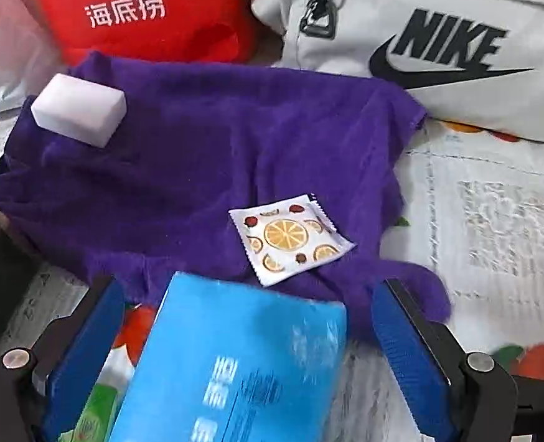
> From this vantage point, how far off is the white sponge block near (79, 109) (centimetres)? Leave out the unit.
30.2
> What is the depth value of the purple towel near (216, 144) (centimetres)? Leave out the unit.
31.5
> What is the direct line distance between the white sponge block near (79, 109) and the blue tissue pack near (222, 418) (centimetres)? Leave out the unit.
28.4
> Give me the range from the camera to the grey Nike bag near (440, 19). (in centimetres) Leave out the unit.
24.7
